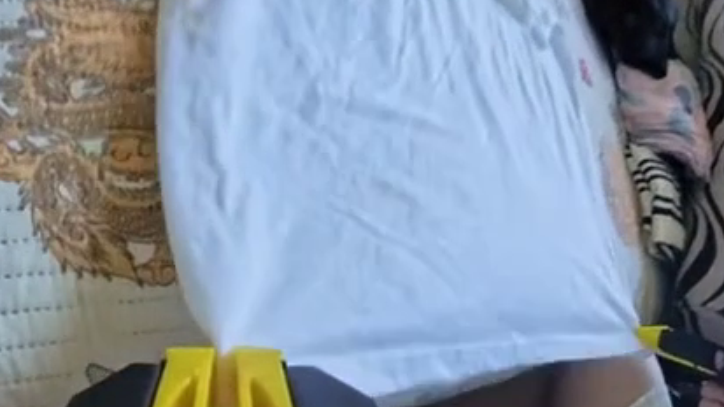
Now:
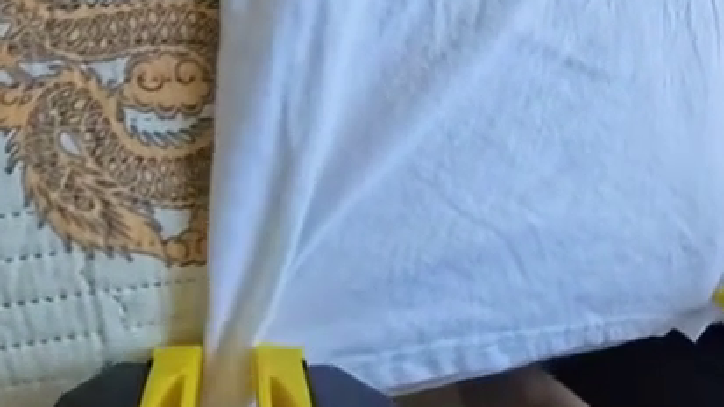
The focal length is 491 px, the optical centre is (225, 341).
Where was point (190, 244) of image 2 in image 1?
[155, 270]
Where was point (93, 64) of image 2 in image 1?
[79, 140]
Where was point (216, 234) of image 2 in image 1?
[183, 259]
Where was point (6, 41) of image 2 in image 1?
[16, 119]
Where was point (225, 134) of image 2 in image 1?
[178, 186]
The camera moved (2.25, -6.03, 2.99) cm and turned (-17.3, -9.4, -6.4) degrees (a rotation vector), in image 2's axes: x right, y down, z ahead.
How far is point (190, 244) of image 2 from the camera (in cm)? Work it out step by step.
In image 1: (155, 270)
Lens distortion: small
Without the rotation = (155, 270) rotated by (17.3, 9.4, 6.4) degrees = (252, 104)
Parallax in y = 104 - 244 = -140 px
Pixels from centre = 104 - 341 = -237 px
Depth = (focal length * move down - pixels from centre * move ahead) / parallax = (491 * (-6.03) - (-237) * 2.99) / (-140) = (-2960.73 - (-708.63)) / (-140) = -2252.1 / (-140) = 16.1 cm
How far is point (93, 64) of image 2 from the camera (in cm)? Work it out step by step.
In image 1: (79, 140)
Lens distortion: too large to triangulate
Depth by eye ≈ 14.0 cm
